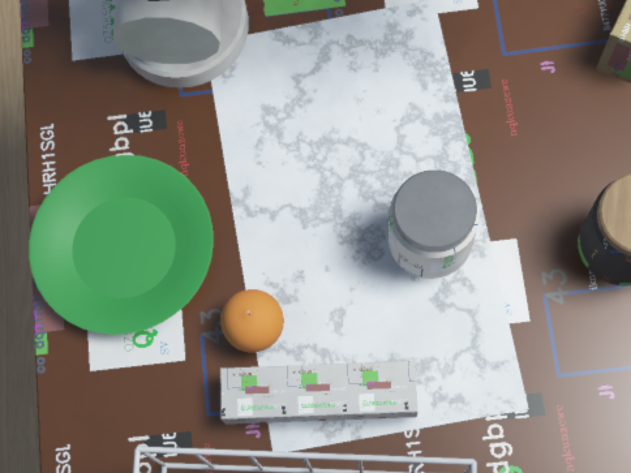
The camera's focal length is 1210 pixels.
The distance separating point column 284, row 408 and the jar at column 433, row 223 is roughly 22.5 centimetres.
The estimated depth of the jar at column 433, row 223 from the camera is 112.7 centimetres.
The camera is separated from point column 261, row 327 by 115.9 centimetres.
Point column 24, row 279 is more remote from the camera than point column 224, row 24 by 66.1 centimetres.
